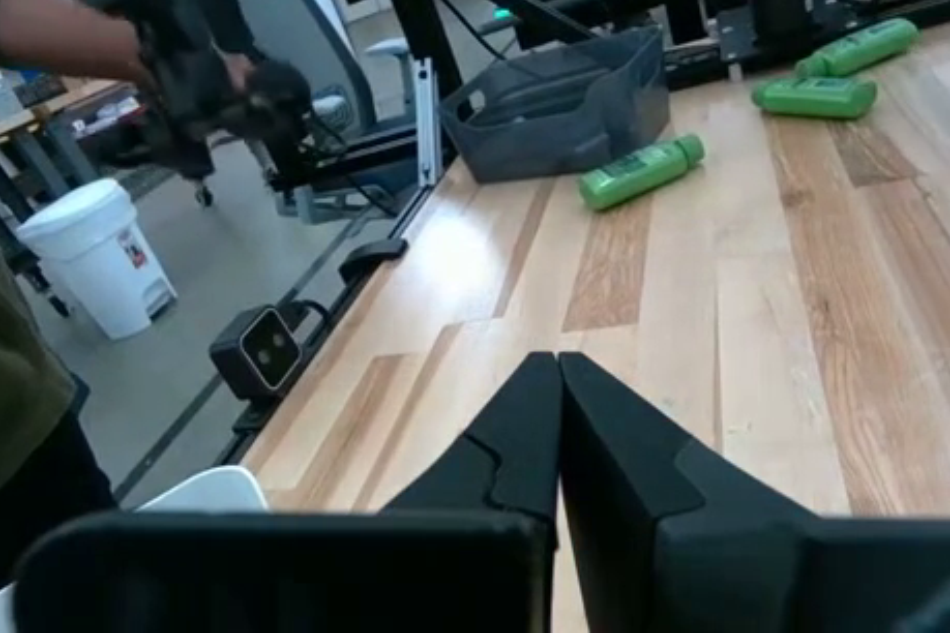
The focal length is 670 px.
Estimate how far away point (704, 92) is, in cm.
68.2
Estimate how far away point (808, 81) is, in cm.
54.4
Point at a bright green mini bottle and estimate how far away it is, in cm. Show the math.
Location: (655, 164)
Edges: (582, 197), (701, 145)
Apparent span = sqrt((701 - 582)**2 + (197 - 145)**2) = 130 px
Physical span ~ 10.4 cm
Distance = focal length * physical span / apparent span = 670 * 10.4 / 130 = 53.6 cm
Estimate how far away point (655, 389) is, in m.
0.335
